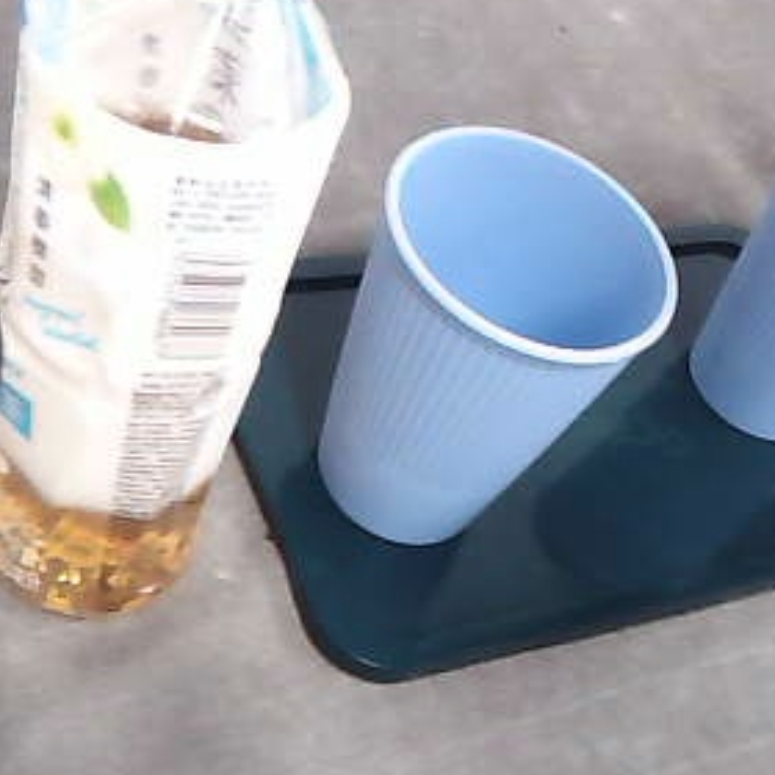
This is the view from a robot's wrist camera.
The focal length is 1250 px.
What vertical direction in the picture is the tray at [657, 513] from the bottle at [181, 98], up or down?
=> down
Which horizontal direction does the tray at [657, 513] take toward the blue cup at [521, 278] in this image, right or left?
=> left
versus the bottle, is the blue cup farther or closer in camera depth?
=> farther
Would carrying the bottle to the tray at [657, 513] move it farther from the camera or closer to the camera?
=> farther
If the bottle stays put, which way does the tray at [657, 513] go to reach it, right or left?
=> left
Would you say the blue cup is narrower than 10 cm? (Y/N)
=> Y
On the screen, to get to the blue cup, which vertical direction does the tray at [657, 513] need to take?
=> up
